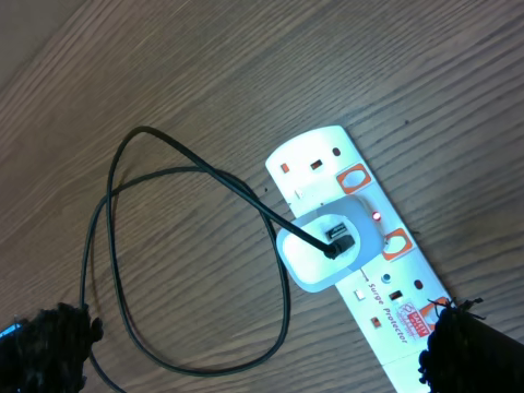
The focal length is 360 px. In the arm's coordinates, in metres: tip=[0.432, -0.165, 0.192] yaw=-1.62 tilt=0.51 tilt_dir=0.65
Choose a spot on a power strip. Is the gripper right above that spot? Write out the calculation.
Power strip: at (319, 170)
Spot straight below the gripper: (333, 247)
Gap right in the image ~ -0.020 m
Gap up in the image ~ 0.045 m
Image right, in the arm's axes = (cos(yaw), sin(yaw)) = (cos(-1.62), sin(-1.62)) = (-0.049, -0.999)
Image up, in the arm's axes = (-sin(yaw), cos(yaw)) = (0.999, -0.049)
Move = gap right * image right + gap up * image up = -0.020 * (-0.049, -0.999) + 0.045 * (0.999, -0.049) = (0.046, 0.018) m
Goal = tip + move = (0.432, -0.165) + (0.046, 0.018) = (0.478, -0.147) m
Length of the move = sqrt(0.046**2 + 0.018**2) = 0.049 m
Lined up (within 0.02 m)? 0.049 >= 0.02, so no
